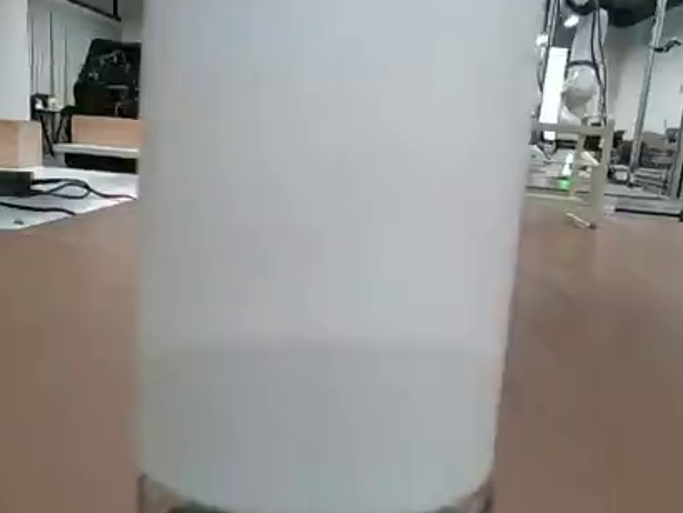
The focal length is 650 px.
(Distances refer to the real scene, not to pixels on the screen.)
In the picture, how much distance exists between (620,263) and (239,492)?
2.418 ft

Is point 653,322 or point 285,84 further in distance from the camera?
point 653,322

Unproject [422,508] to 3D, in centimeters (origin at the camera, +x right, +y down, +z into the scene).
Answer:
(1.2, 3.6, 9.1)

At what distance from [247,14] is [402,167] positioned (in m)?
0.025

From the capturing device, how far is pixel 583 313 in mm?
504

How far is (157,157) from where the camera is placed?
0.087 m

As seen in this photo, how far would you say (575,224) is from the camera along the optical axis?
1.085 meters

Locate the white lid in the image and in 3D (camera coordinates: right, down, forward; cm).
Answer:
(337, 179), at (0.0, -0.9, 7.8)

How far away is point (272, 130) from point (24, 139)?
143.5 cm

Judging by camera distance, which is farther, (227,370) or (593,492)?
(593,492)

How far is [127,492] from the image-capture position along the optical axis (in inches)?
8.68

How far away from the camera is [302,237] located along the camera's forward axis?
79mm

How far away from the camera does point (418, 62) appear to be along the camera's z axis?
7.6 centimetres

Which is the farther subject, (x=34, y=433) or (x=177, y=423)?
(x=34, y=433)

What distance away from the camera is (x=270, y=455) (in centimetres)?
8.5

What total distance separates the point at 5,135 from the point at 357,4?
143.9 cm

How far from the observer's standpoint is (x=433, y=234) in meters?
0.081

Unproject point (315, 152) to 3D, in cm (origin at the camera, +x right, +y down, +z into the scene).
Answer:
(-0.3, -1.2, 7.7)
